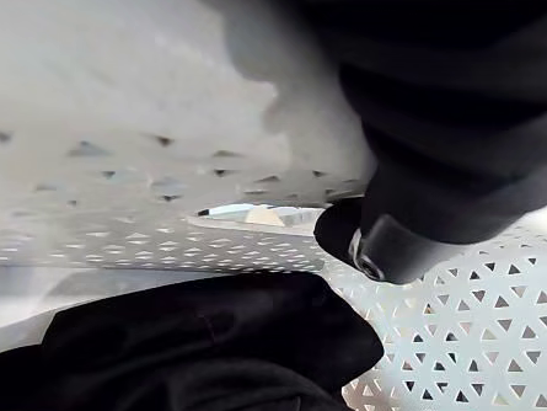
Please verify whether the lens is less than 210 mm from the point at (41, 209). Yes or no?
Yes
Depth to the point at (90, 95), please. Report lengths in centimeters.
Approx. 5.1 cm
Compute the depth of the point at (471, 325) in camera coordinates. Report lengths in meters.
Approx. 0.206 m
